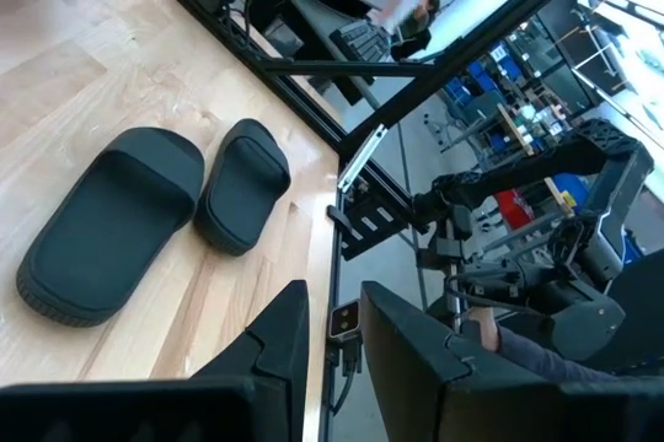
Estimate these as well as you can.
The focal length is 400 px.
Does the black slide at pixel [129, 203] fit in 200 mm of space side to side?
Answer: yes
